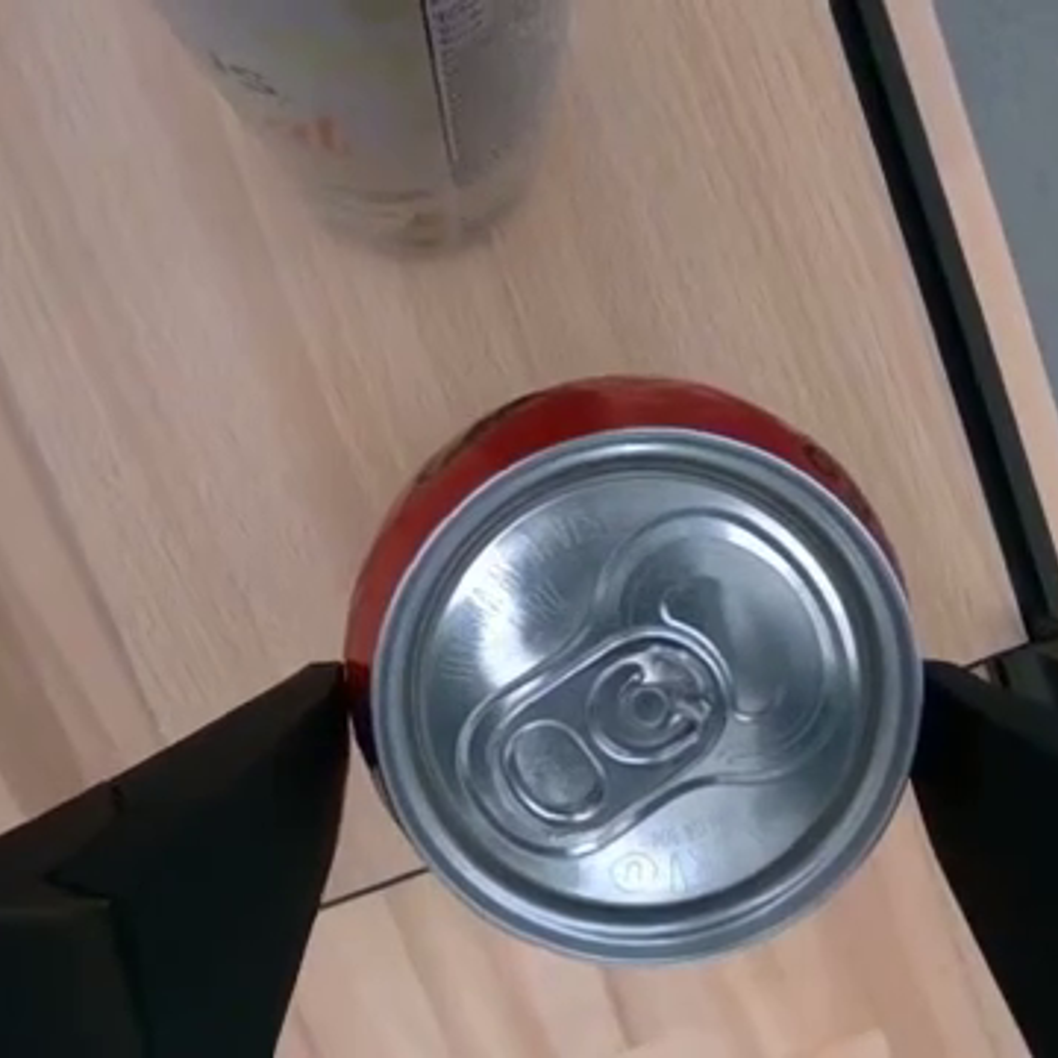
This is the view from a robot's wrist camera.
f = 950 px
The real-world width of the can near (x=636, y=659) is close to six centimetres.
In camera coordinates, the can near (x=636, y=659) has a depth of nine centimetres.
